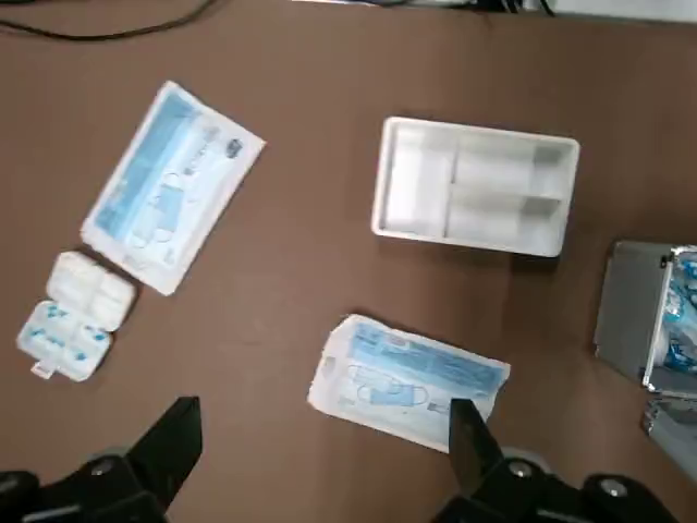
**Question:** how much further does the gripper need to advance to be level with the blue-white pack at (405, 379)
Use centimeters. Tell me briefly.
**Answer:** About 39.0 centimeters, forward only.

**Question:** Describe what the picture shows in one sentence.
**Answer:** Two black gripper jaws reach over a brown surface holding two packaged face masks, a white divided tray, a small open white case with blue items inside, and a silver case at the right edge.

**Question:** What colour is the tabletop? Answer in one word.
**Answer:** Brown

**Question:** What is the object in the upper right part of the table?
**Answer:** It is an empty white tray divided into compartments.

